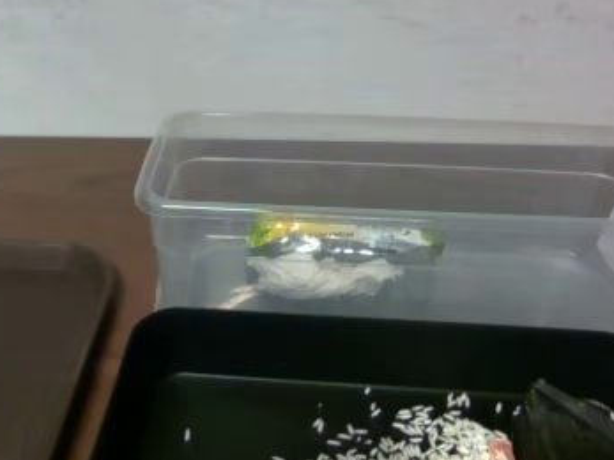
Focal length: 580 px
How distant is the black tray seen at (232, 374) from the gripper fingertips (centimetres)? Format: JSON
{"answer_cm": 23.7}

